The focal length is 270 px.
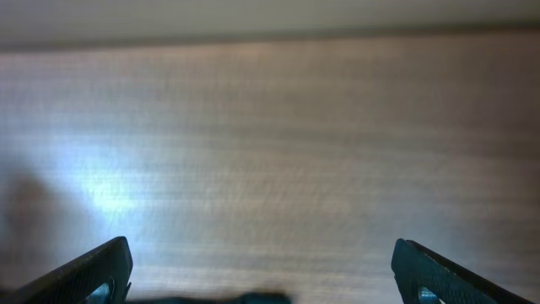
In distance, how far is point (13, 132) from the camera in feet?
0.959

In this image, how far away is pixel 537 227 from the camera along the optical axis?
256 millimetres

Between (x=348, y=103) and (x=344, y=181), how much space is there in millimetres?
81

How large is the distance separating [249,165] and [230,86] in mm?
86

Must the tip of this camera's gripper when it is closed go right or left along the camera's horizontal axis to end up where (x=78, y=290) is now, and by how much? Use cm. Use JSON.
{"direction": "left", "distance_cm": 4.7}

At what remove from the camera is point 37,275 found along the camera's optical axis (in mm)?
269

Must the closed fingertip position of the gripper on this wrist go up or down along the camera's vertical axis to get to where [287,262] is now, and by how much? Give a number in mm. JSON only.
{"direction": "down", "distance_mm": 71}

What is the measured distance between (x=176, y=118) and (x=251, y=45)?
112 mm

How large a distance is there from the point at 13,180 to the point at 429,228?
0.425 meters

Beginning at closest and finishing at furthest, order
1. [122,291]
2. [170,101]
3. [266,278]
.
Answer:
[122,291] < [266,278] < [170,101]

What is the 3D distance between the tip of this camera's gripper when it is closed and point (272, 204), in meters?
0.176

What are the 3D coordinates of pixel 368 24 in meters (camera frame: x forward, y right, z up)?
(0.276, 0.103, 0.129)

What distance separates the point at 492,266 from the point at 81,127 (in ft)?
1.417

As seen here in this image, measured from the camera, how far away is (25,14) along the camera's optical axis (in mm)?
246

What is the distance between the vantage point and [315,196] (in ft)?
0.884

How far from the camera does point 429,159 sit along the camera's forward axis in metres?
0.270

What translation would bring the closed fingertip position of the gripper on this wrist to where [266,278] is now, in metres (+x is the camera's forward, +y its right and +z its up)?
(0.165, -0.001, -0.086)

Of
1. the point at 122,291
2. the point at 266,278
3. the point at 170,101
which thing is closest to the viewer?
the point at 122,291

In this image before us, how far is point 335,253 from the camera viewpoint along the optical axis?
261mm

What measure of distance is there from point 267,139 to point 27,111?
264 millimetres

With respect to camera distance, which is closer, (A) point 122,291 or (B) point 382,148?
(A) point 122,291

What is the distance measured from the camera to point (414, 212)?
0.263m

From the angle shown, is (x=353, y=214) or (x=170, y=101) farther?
(x=170, y=101)

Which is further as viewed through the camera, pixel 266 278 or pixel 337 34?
pixel 337 34

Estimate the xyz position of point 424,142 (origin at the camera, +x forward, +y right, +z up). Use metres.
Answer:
(0.272, 0.158, 0.009)

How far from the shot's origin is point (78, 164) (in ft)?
0.932

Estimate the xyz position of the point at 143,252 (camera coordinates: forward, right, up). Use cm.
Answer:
(26.8, -12.3, -10.0)
